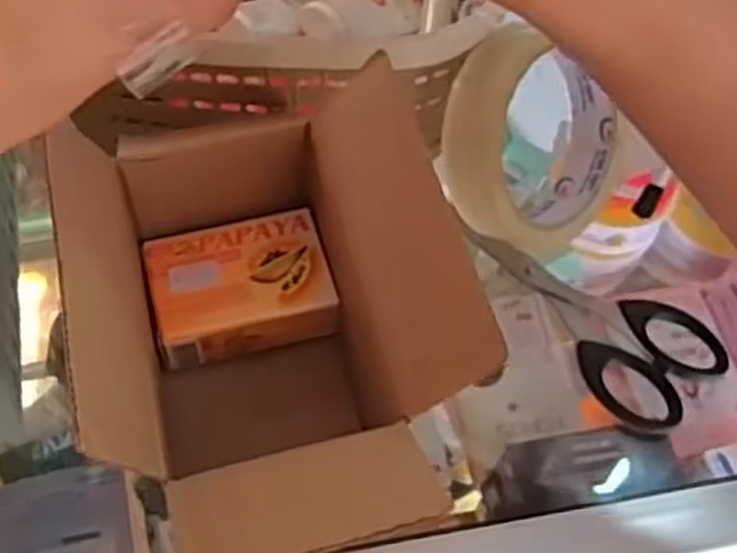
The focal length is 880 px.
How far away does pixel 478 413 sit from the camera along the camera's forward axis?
0.587m

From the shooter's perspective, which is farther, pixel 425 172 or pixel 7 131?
pixel 425 172

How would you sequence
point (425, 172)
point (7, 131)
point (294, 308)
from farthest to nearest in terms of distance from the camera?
point (294, 308) > point (425, 172) > point (7, 131)

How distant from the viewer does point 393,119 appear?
0.306m

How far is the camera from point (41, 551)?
0.440m

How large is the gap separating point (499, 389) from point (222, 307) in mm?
277

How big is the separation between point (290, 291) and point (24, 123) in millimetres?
164

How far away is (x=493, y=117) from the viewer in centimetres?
36.3

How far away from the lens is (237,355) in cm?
36.3

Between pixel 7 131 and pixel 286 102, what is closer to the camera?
pixel 7 131

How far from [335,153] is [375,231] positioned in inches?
1.43

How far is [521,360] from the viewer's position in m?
0.580

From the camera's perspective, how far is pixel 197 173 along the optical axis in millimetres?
349

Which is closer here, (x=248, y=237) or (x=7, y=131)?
(x=7, y=131)

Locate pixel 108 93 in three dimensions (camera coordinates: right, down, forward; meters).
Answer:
(-0.117, -0.083, 0.384)

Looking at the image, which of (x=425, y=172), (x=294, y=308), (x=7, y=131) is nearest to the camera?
(x=7, y=131)

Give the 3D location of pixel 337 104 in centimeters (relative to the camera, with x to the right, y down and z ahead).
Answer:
(-1.3, -6.4, 33.1)

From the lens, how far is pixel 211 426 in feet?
1.193

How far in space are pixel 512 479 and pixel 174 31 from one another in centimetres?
35.7

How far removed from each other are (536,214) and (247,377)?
6.01 inches

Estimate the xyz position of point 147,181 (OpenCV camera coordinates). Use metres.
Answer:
(-0.088, -0.038, 0.341)

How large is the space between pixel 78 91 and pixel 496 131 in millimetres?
192

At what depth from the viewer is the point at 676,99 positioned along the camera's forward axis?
0.710 ft
